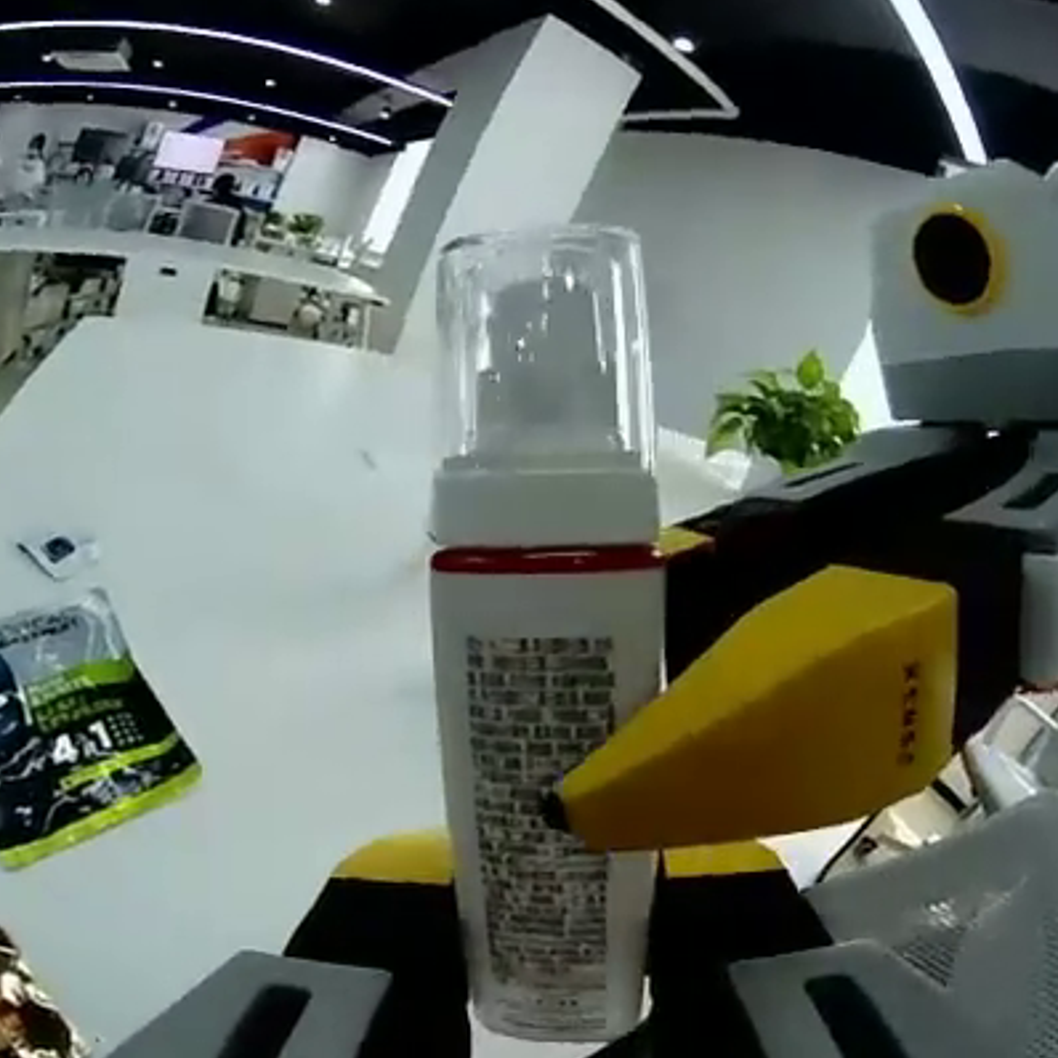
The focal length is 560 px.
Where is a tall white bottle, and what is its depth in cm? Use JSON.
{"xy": [548, 570], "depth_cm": 6.1}
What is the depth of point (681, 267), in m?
2.880
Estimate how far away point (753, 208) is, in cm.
255.1
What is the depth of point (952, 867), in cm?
21.1
